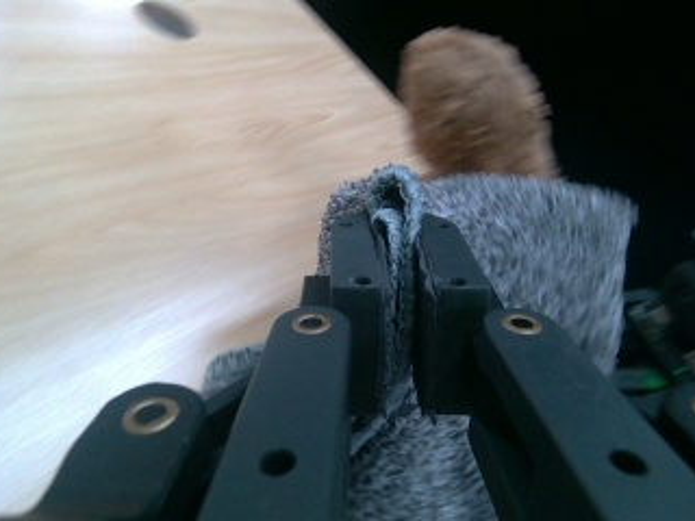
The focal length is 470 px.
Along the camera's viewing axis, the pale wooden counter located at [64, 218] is 245 millimetres out.
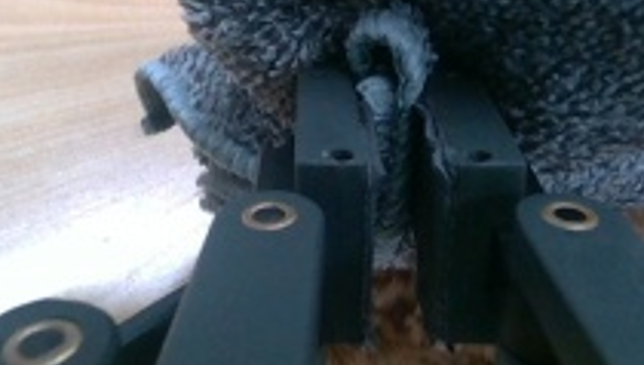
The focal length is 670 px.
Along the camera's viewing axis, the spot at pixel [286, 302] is 64 millimetres out.
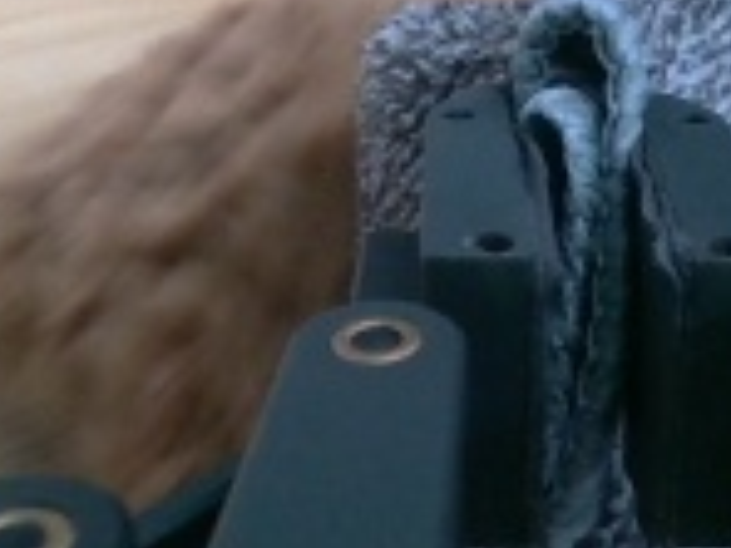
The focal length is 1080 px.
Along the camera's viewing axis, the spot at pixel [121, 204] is 199 millimetres out.
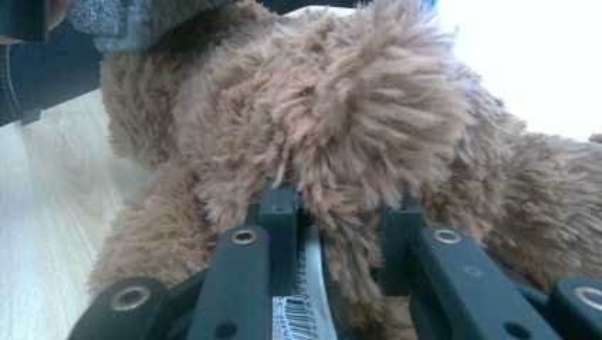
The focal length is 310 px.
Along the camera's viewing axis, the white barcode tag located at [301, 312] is 80 millimetres out.
